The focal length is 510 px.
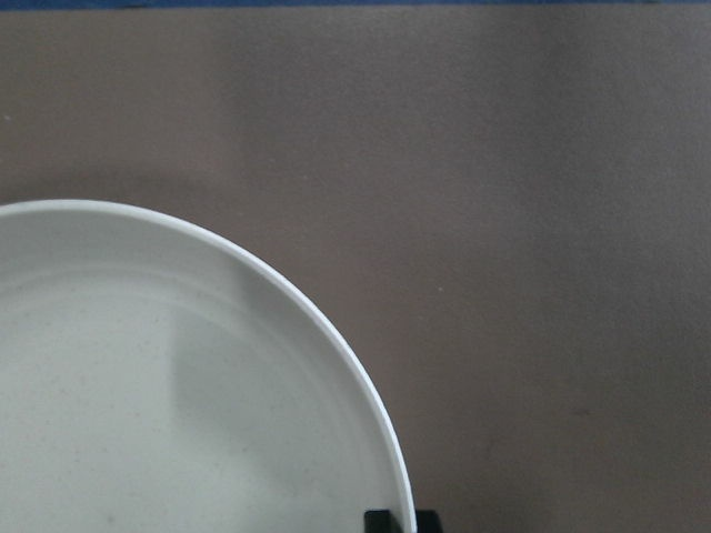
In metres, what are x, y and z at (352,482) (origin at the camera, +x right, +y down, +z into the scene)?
(-0.001, 0.071, 0.168)

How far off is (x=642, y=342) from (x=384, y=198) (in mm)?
99

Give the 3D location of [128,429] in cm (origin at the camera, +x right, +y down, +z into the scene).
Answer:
(-7.6, 5.5, 17.2)

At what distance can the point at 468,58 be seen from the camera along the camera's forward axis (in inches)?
6.66

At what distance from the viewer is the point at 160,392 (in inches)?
6.76

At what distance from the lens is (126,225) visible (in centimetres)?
15.5

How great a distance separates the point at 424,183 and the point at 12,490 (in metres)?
0.170

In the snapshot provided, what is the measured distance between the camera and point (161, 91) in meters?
0.172

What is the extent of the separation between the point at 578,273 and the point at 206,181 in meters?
0.128

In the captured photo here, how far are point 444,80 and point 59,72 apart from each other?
0.130 meters

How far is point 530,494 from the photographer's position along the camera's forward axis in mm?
174

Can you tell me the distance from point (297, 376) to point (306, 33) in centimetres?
11.4

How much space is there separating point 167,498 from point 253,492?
2.9 cm

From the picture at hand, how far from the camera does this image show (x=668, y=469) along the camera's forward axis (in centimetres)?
17.3

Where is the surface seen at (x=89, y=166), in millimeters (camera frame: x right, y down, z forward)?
(-91, -34, 174)

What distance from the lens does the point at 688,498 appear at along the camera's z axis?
0.173 m

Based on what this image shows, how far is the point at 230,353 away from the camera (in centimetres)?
17.1

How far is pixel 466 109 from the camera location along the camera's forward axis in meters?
0.170
